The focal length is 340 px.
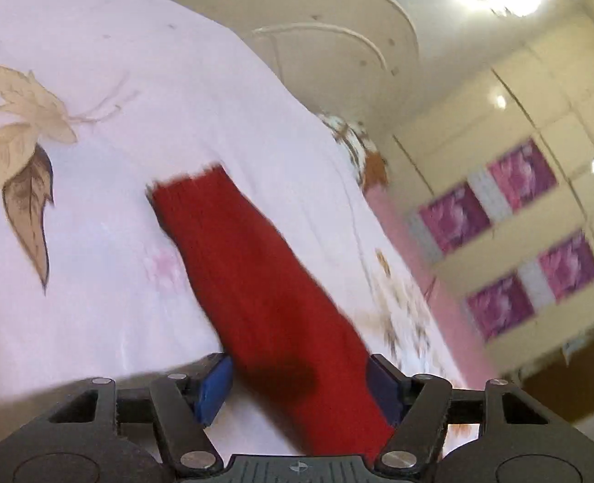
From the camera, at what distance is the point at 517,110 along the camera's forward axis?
6.451ft

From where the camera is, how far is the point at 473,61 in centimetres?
185.3

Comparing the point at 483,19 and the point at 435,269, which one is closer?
the point at 483,19

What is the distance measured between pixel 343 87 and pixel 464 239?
1475 mm

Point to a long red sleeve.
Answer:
[253,274]

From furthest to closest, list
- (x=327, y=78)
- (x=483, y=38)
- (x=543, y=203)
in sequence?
(x=543, y=203) > (x=483, y=38) > (x=327, y=78)

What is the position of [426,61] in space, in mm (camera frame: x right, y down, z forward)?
(698, -1005, 1606)

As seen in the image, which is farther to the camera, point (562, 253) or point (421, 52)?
point (562, 253)

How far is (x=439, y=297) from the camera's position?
1.63m

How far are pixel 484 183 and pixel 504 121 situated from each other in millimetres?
496

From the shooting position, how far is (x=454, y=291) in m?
2.36

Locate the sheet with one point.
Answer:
(93, 168)

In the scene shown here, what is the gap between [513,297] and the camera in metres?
2.15

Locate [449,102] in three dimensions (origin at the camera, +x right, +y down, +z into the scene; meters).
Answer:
(1.095, -1.032, 2.187)

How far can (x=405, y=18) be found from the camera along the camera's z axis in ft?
3.63

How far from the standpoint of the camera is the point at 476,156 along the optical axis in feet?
7.09

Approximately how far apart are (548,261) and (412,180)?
3.885ft

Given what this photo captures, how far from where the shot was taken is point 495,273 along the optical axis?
2199mm

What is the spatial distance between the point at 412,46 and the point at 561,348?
2728mm
